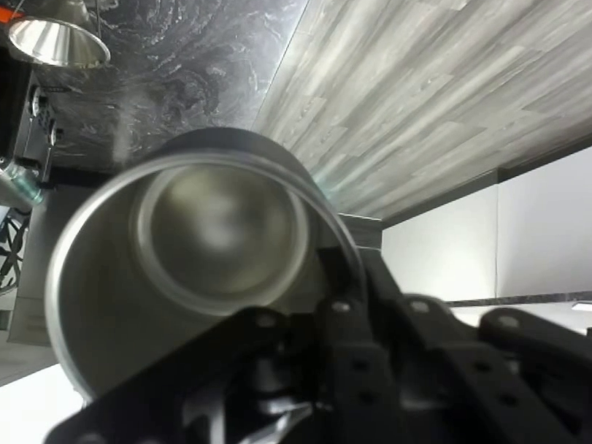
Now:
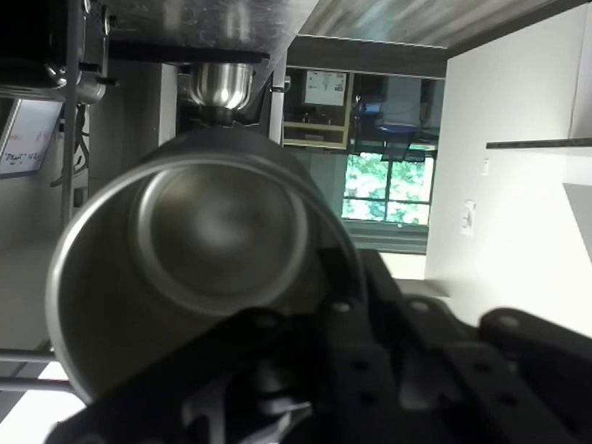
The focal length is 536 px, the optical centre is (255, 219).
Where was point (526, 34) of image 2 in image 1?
[449, 208]
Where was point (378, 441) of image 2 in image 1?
on the gripper
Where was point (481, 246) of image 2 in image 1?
hidden
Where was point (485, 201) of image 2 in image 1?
hidden
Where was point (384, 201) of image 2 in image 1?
hidden
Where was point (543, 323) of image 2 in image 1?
on the gripper
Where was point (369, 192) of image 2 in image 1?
hidden
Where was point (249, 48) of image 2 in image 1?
hidden
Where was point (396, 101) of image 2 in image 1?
hidden
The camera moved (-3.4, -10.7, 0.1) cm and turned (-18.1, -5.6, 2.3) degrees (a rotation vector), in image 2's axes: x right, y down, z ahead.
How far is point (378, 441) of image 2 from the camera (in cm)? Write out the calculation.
Match in image 1: it moves with the camera, so can't triangulate
Estimated depth ~ 7.6 cm
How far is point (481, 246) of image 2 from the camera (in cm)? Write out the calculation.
Match in image 1: hidden, so can't triangulate
Estimated depth ~ 367.4 cm
